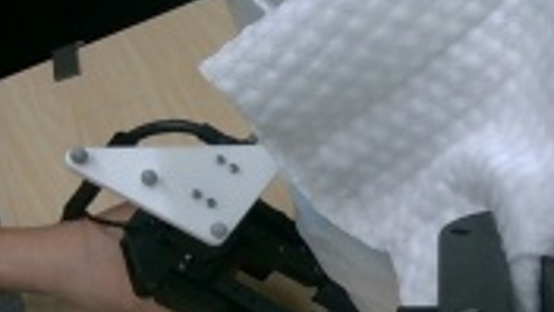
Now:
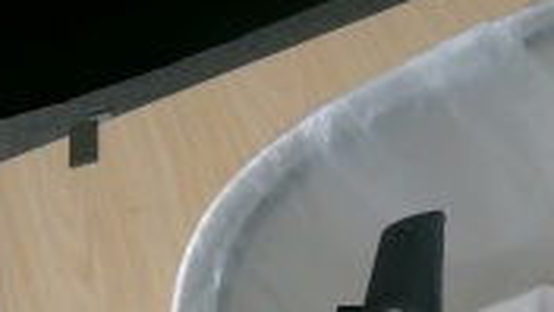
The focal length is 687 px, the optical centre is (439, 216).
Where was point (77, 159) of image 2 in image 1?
[61, 75]
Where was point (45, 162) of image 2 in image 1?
[32, 80]
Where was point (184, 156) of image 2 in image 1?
[158, 63]
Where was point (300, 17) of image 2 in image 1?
hidden
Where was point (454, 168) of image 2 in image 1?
out of view
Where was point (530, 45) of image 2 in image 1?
out of view
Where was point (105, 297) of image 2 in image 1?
hidden
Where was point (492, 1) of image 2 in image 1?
out of view
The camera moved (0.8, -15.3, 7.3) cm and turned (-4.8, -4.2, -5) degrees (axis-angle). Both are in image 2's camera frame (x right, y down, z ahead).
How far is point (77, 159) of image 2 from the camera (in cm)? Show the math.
Match in image 1: (61, 75)
Lens distortion: small
Corrected for the turn = (61, 75) rotated by (4.8, 4.2, 5) degrees = (132, -10)
Disparity in y = -10 - 159 = -169 px
Pixels from centre = -10 - 216 = -226 px
Depth = (focal length * move down - pixels from centre * move ahead) / disparity = (687 * (-15.3) - (-226) * 7.3) / (-169) = (-10511.1 - (-1649.8)) / (-169) = -8861.3 / (-169) = 52.4 cm
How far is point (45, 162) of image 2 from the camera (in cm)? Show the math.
Match in image 1: (32, 80)
Lens distortion: small
Corrected for the turn = (32, 80) rotated by (4.8, 4.2, 5) degrees = (105, -7)
Disparity in y = -7 - 162 = -169 px
Pixels from centre = -7 - 216 = -223 px
Depth = (focal length * move down - pixels from centre * move ahead) / disparity = (687 * (-15.3) - (-223) * 7.3) / (-169) = (-10511.1 - (-1627.9)) / (-169) = -8883.2 / (-169) = 52.6 cm
